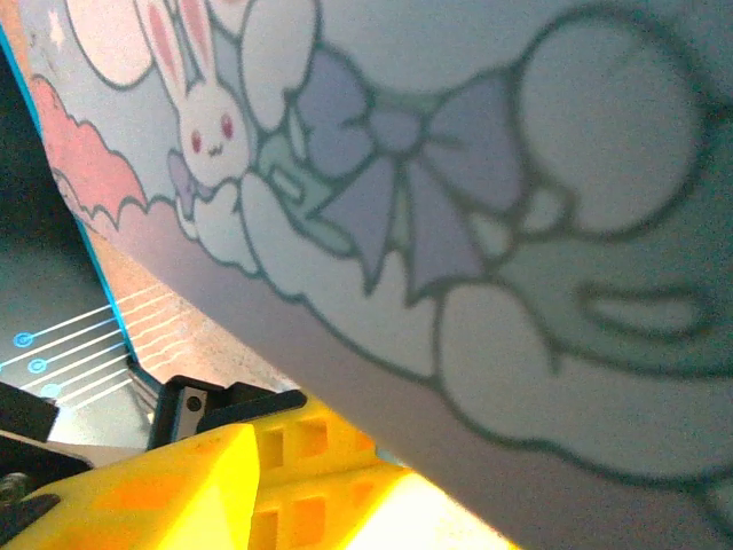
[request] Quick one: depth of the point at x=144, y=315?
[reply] Approximately 444 mm.
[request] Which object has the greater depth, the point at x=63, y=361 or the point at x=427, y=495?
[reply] That would be the point at x=63, y=361.
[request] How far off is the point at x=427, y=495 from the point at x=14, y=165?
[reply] Best guess: 575 mm.
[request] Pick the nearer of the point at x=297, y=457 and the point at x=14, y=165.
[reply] Looks like the point at x=297, y=457.
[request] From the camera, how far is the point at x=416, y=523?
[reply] 107 mm, roughly.
